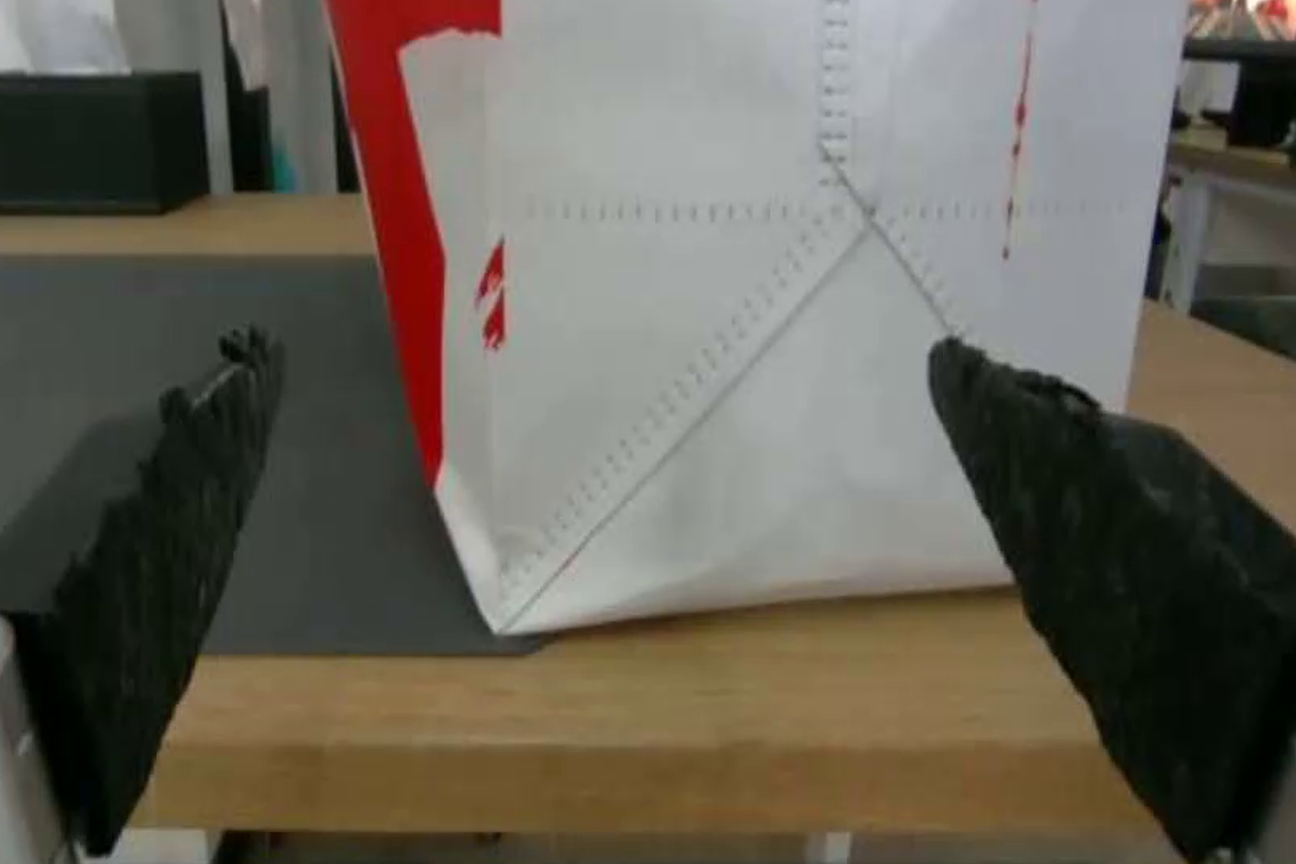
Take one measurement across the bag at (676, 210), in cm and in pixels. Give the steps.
Real size: about 22.0 cm
Edge pixels: (369, 210), (1152, 210)
Size in pixels = 1152 - 369 = 783 px
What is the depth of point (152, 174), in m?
0.710
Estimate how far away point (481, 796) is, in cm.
19.4
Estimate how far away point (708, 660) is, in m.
0.215
